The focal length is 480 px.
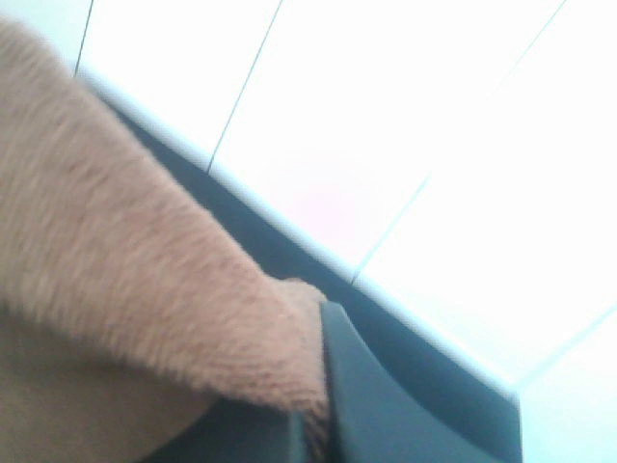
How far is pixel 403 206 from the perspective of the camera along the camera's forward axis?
0.88m

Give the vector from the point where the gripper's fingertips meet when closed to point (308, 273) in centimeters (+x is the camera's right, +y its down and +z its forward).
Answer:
(-0.2, 8.5, 83.2)

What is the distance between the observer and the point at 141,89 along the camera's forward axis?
3.508ft

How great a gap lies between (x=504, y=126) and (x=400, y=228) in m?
0.26

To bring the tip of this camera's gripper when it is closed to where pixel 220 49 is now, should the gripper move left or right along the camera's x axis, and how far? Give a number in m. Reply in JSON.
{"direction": "left", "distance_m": 0.173}

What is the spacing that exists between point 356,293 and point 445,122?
1.282 ft

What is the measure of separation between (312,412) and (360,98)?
0.79m

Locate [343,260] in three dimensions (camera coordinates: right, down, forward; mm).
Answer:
(71, 94, 981)

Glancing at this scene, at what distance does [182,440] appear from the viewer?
2.53 inches

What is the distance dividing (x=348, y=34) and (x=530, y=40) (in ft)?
0.91

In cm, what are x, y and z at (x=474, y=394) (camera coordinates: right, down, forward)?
(31.5, 34.2, 92.3)

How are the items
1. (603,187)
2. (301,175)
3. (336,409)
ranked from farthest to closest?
(301,175), (603,187), (336,409)

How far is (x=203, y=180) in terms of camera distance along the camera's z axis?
1.01 metres

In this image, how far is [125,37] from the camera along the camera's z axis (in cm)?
103.1

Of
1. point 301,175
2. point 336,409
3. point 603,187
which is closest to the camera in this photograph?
point 336,409

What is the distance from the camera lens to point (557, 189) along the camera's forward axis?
72.6 centimetres

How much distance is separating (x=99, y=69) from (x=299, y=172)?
535 millimetres

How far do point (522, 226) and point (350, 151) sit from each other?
0.32m

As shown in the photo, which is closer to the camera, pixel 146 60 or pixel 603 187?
pixel 603 187

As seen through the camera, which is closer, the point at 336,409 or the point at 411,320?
the point at 336,409

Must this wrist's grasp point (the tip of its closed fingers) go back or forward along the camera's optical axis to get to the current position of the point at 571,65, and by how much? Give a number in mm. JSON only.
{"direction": "forward", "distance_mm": 536}

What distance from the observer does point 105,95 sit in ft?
3.58

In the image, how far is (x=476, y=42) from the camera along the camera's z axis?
703 mm

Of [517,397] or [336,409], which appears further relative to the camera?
[517,397]

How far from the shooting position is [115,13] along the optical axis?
1.02 meters

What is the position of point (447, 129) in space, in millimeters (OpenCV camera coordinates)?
(221, -136, 771)

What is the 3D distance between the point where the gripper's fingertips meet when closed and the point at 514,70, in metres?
0.69
